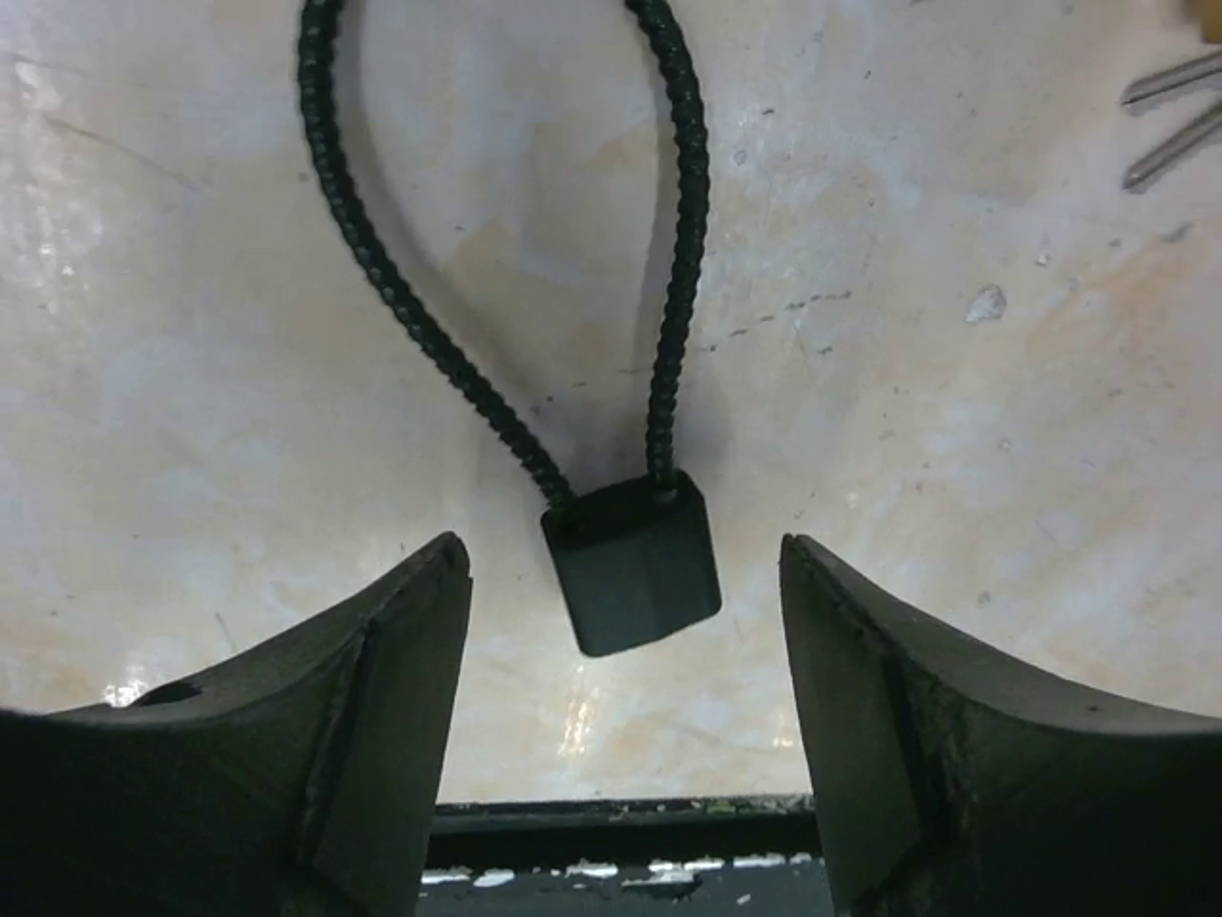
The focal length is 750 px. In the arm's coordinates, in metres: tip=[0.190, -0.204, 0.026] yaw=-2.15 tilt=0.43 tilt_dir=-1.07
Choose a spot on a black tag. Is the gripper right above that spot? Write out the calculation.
Black tag: at (634, 562)
Spot straight below the gripper: (624, 553)
Offset right in the image ≈ 0.002 m
Offset up in the image ≈ -0.003 m
Image right, in the arm's axes = (cos(yaw), sin(yaw)) = (cos(-2.15), sin(-2.15)) = (-0.547, -0.837)
Image up, in the arm's axes = (-sin(yaw), cos(yaw)) = (0.837, -0.547)
Move = offset right · image right + offset up · image up = 0.002 · (-0.547, -0.837) + (-0.003) · (0.837, -0.547) = (-0.004, 0.000) m
Target = tip + move = (0.190, -0.204) + (-0.004, 0.000) = (0.186, -0.204) m
Length of the move = √((-0.004)² + 0.000²) = 0.004 m
Lined up (within 0.02 m)? 0.004 < 0.02, so yes
